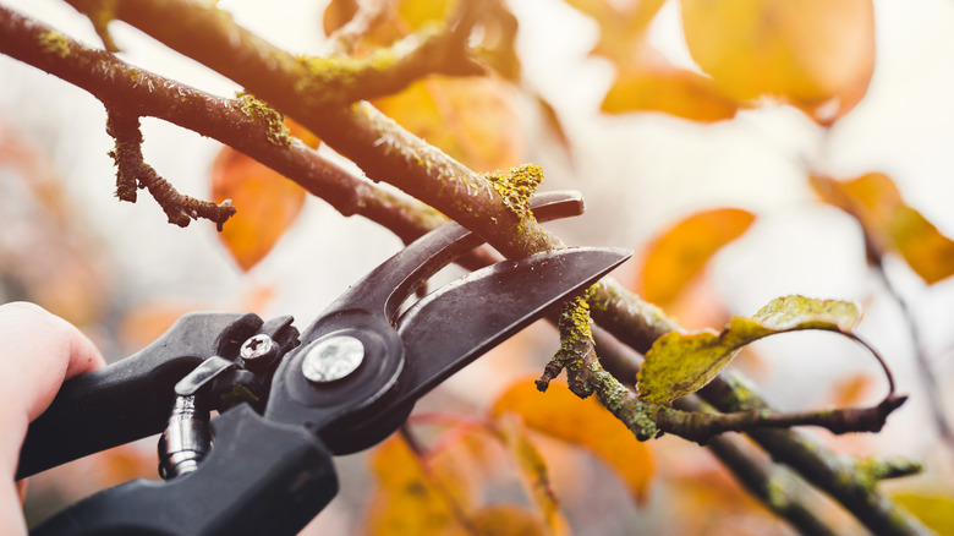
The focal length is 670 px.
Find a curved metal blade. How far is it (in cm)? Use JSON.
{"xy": [434, 260], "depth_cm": 15.2}
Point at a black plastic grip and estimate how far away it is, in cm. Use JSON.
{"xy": [125, 393], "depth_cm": 16.1}
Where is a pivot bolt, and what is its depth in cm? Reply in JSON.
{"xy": [333, 359], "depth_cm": 14.9}
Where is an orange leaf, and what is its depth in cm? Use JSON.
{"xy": [581, 428], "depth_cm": 22.1}
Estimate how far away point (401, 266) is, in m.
0.156
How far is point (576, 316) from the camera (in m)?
0.138
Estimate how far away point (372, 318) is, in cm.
15.4
